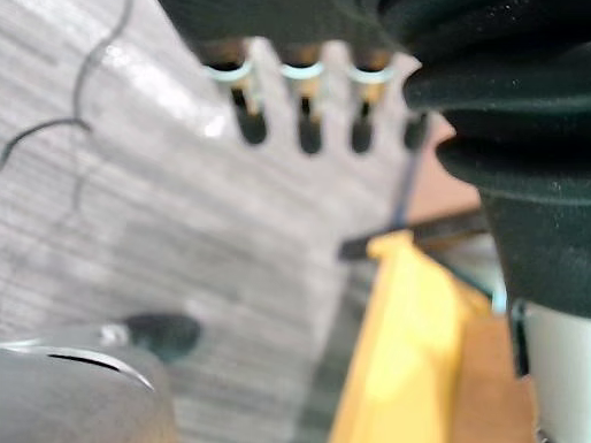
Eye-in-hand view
depth check: the spot at pixel (58, 401) beyond the spot at pixel (33, 237)? Write 1 for yes and 0 for no. -> 0
From the camera, how far is the spot at pixel (384, 172) (millimetres)? No need to be exact. -> 798 millimetres
closest to cam between the spot at pixel (367, 146) and the spot at pixel (216, 319)? -> the spot at pixel (367, 146)
How far away from the viewer does the spot at pixel (79, 435) sit (millimetres)? No need to be exact. -> 124 millimetres
Range to the spot at pixel (246, 99) (millimetres)? No need to be exact. -> 146 millimetres
Q: distance between the spot at pixel (384, 172) and the spot at pixel (246, 99) (millimetres)? No need to be exact. -> 694 millimetres
